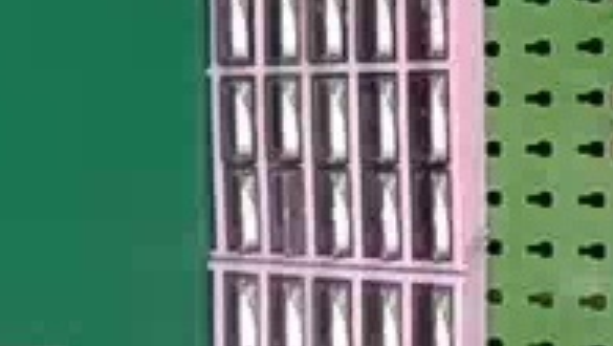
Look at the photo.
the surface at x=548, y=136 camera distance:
64.3 centimeters
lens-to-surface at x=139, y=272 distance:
53.6 centimeters
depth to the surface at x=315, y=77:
56.7 centimeters
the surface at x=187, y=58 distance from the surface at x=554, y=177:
36.3 centimeters
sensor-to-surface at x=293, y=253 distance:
59.2 centimeters
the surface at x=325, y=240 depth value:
58.3 centimeters
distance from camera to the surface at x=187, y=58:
57.8 centimeters
